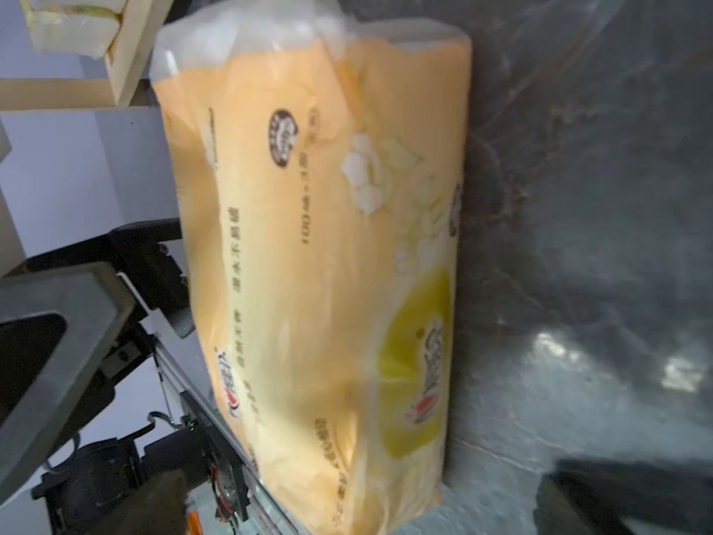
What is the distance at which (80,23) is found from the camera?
8.97 inches

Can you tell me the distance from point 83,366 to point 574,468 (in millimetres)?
125

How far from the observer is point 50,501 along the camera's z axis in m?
0.351

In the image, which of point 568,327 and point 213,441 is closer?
point 568,327

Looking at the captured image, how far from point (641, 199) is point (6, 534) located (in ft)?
1.587

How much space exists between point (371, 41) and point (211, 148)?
5.3cm

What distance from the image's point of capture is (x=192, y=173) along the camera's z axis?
0.400 feet

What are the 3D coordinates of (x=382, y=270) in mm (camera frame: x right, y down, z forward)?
(6, 1, 84)

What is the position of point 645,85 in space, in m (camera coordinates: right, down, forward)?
(0.046, -0.027, 0.064)

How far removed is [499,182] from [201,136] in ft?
0.265

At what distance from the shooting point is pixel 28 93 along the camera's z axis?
0.269m

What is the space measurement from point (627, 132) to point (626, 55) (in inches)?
0.44

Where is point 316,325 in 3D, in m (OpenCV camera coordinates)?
(-0.009, 0.012, 0.086)

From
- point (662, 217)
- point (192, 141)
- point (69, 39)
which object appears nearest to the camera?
point (662, 217)

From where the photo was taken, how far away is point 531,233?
8.4 cm

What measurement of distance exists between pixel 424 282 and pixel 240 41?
63 millimetres

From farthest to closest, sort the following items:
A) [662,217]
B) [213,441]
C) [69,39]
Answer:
[213,441] → [69,39] → [662,217]

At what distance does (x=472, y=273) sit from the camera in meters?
0.098

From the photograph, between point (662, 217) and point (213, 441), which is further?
point (213, 441)

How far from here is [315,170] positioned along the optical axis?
0.253 ft

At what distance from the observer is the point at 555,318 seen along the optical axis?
0.274ft

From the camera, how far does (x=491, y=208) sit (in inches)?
3.54

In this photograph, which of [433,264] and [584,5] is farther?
[433,264]
